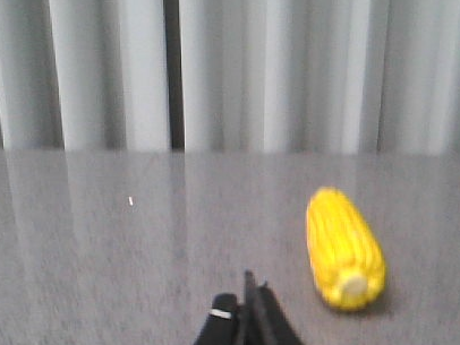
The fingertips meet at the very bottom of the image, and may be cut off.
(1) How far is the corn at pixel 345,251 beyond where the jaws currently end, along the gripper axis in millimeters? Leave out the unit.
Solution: 244
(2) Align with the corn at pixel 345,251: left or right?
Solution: right
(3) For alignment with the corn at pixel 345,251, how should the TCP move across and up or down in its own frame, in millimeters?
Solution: right by 69 and down by 109
